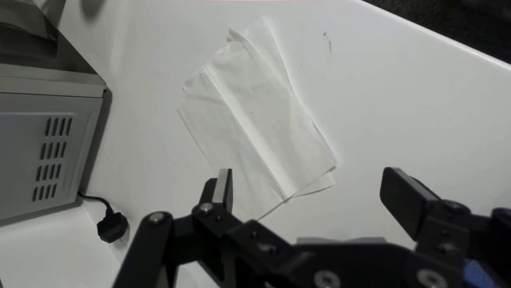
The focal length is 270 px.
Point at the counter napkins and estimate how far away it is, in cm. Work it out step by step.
Location: (259, 111)
Opposite edges: (216, 52), (288, 199)
Span in pixels = √((288 − 216)² + (199 − 52)²) = 164 px
Real span ≈ 20.2 cm
Depth = focal length × real span / span in pixels = 270 × 20.2 / 164 = 33.3 cm
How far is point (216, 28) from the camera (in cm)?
34.6
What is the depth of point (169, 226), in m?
0.103
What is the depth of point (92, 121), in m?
0.488
